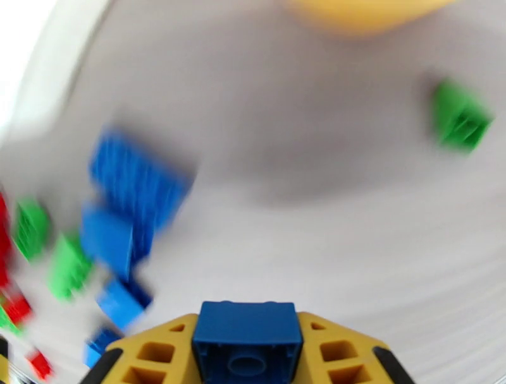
<question>Leaving out the nearer of the lone green lego seen at (x=460, y=117) and the small blue lego seen at (x=245, y=337) to the camera, is the lone green lego seen at (x=460, y=117) the one left?</question>
<answer>yes</answer>
<question>Suppose a grasp at the current spot misses the lone green lego seen at (x=460, y=117). Seen from the camera, which side of the empty grasp is the lone green lego seen at (x=460, y=117) on, left or right?</question>
<answer>right</answer>
<question>If I tell a helper to swap the small blue lego seen at (x=245, y=337) with the lone green lego seen at (x=460, y=117), in which direction would they carry the small blue lego seen at (x=245, y=337) across the image, left or right?</question>
<answer>right</answer>
<question>If the small blue lego seen at (x=245, y=337) and the lone green lego seen at (x=460, y=117) were towed in a line straight toward the camera, would the small blue lego seen at (x=245, y=337) be in front?</question>
<answer>yes</answer>
